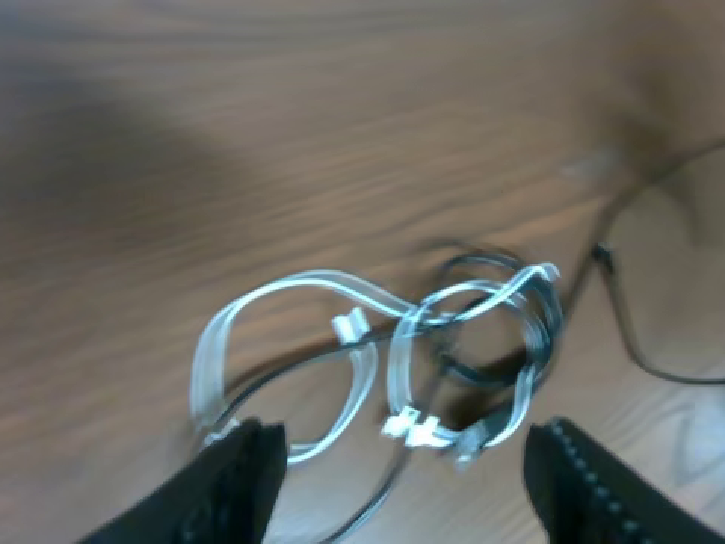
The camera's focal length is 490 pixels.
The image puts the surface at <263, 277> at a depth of 29.0 cm.
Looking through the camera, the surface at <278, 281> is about 29.2 cm away.
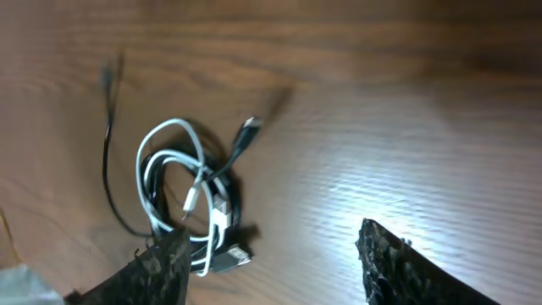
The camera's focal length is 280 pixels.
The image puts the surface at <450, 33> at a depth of 12.3 cm.
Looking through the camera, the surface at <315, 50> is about 15.8 cm away.
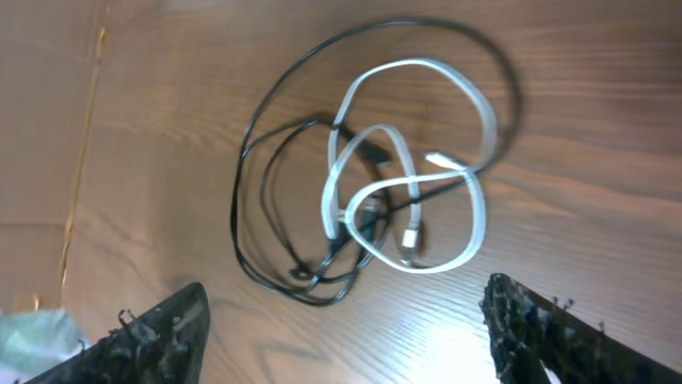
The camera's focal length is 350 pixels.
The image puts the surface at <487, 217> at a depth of 25.6 cm.
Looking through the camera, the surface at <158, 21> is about 62.6 cm away.
